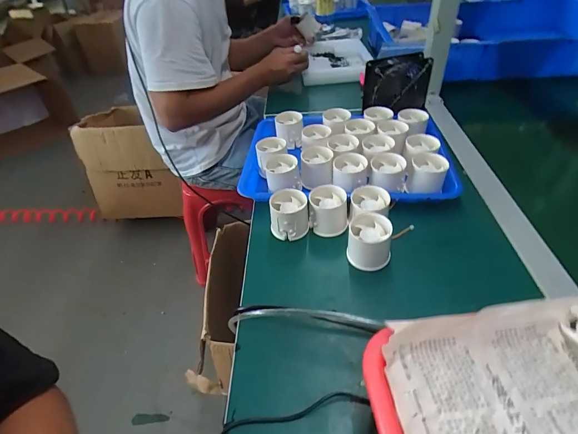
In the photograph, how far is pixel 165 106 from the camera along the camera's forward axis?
784mm

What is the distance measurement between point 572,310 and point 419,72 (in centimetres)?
52.1

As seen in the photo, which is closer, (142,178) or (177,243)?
(142,178)

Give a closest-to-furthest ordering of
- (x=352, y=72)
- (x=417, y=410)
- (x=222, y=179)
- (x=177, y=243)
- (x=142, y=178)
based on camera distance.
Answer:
(x=417, y=410) → (x=352, y=72) → (x=222, y=179) → (x=142, y=178) → (x=177, y=243)

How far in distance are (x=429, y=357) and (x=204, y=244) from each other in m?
1.079

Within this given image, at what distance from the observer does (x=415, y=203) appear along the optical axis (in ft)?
1.665

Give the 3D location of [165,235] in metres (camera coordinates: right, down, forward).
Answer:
(-0.582, 0.085, 1.628)

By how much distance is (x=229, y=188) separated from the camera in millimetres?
1037

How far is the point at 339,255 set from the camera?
46.8cm

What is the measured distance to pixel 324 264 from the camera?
462 mm

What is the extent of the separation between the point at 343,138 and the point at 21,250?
1.799 meters

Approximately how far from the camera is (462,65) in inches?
30.69

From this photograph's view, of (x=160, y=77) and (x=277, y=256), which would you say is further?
(x=160, y=77)

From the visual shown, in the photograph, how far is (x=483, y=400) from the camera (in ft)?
0.801

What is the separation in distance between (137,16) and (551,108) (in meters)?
0.988

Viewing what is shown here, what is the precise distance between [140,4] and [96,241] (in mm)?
1310

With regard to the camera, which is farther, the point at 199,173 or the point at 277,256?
the point at 199,173

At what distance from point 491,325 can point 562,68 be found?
887 millimetres

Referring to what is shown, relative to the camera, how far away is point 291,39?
0.991 m

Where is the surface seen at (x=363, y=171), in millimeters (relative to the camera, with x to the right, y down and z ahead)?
(109, -66, 505)

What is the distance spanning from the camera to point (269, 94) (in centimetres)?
101.1

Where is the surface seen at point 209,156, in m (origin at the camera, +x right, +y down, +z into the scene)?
(-0.221, -0.167, 0.959)

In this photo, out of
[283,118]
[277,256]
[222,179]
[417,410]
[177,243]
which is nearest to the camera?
[417,410]
